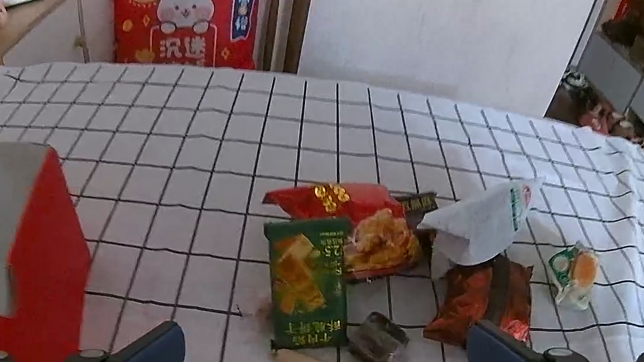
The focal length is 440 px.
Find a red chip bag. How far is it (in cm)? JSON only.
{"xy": [372, 228], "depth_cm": 29.2}
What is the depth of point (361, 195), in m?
0.31
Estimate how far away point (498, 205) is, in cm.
30.7
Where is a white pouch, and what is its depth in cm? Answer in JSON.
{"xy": [484, 223], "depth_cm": 29.6}
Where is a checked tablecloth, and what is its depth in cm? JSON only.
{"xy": [190, 135], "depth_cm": 41.3}
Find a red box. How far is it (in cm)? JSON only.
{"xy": [50, 263], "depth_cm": 21.8}
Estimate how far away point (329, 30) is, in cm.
107.2
